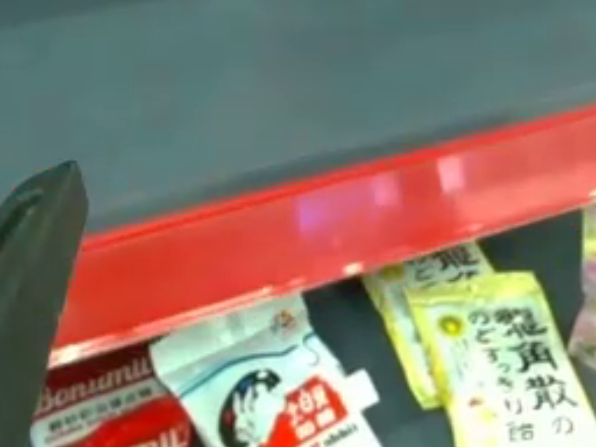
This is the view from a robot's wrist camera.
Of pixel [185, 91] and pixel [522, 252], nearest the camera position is pixel [185, 91].
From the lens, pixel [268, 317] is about 0.677 m away.
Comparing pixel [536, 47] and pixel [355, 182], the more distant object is pixel [536, 47].
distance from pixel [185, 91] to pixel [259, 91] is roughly 0.030 m
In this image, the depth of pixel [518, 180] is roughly 0.292 m.
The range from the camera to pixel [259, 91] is 0.304 m.
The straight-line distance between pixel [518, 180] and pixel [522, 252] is 0.519 m.
